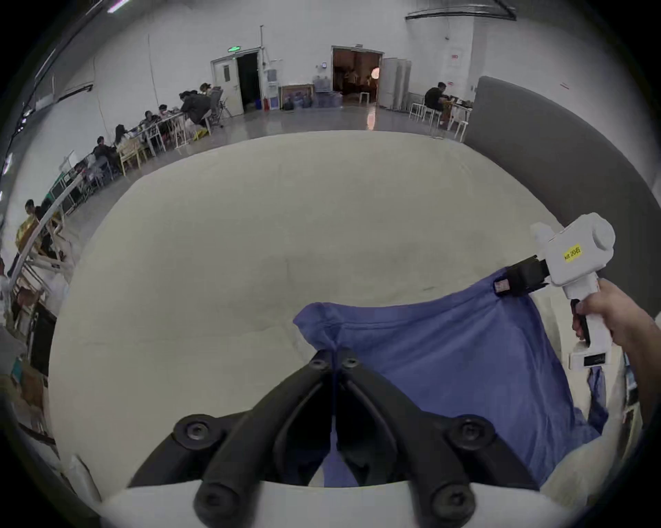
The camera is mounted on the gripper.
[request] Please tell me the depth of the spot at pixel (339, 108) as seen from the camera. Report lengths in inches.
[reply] About 170.2 in
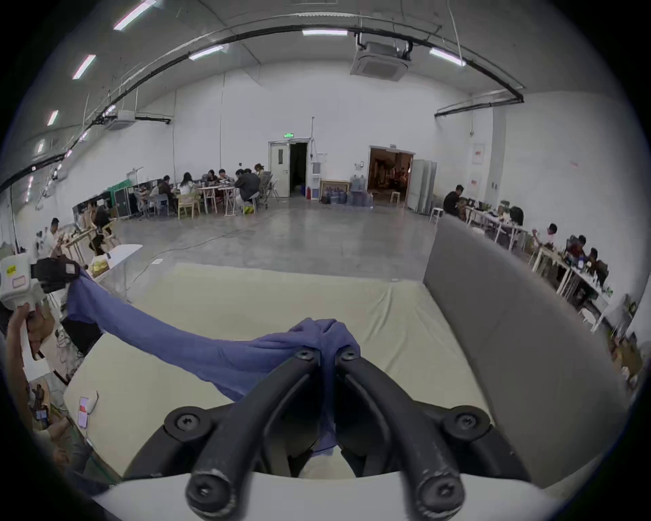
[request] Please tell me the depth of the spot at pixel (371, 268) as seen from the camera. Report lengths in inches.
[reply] About 97.9 in
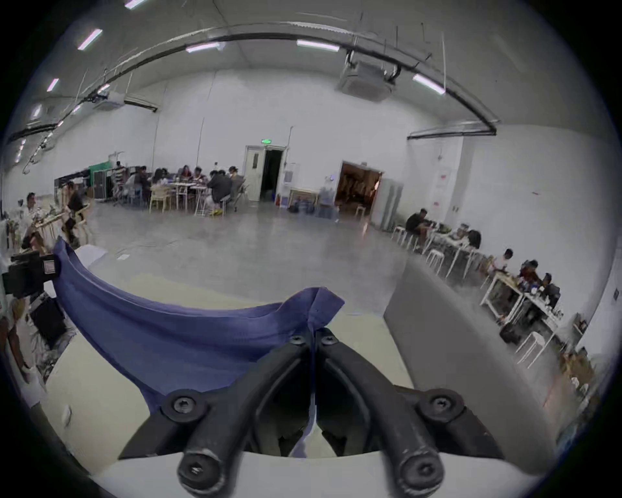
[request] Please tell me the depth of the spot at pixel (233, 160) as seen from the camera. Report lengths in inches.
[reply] About 224.0 in
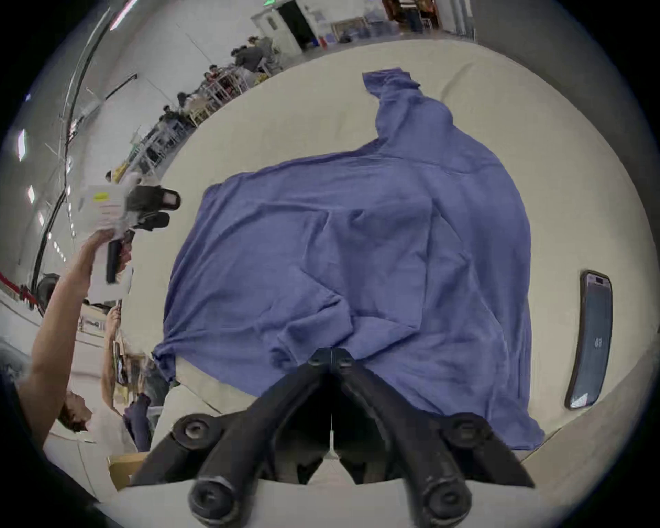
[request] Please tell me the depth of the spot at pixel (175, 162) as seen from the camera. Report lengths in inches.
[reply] About 33.4 in
